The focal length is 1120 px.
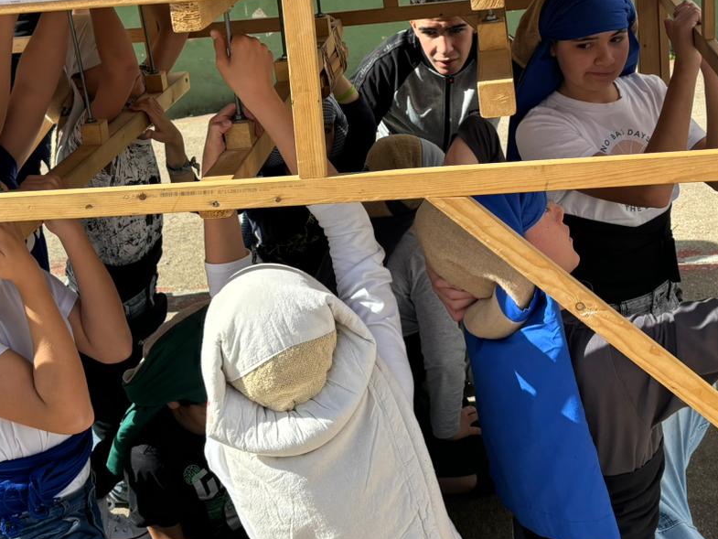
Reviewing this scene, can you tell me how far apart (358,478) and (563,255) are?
0.64m

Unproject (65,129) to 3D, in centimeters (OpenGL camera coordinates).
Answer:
(-85, 41, -320)

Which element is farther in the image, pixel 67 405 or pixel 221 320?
pixel 67 405

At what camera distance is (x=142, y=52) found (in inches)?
217

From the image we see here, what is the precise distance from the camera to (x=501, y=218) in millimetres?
2253

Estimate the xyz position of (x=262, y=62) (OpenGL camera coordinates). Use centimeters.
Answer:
(-19, 41, -216)

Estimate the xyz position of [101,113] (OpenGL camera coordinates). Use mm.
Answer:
(-713, 429, -3043)

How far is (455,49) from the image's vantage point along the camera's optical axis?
3.30 metres

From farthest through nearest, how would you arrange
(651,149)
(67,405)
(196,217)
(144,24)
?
1. (196,217)
2. (144,24)
3. (651,149)
4. (67,405)

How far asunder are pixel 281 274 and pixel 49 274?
0.80m

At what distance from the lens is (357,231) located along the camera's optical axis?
230 centimetres

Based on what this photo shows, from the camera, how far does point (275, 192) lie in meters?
2.01

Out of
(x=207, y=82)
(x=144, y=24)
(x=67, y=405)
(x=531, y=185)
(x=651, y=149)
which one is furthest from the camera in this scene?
(x=207, y=82)

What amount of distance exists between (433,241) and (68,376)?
80 cm

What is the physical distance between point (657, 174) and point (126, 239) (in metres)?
1.76

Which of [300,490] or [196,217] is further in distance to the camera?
[196,217]

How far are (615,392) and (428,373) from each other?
885 mm

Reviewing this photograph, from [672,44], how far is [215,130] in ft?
4.26

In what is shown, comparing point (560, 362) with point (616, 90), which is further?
point (616, 90)

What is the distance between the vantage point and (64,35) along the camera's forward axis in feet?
9.38

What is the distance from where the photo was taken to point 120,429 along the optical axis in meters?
2.95

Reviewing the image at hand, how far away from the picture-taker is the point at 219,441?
2049 mm

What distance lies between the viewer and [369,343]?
2.09m
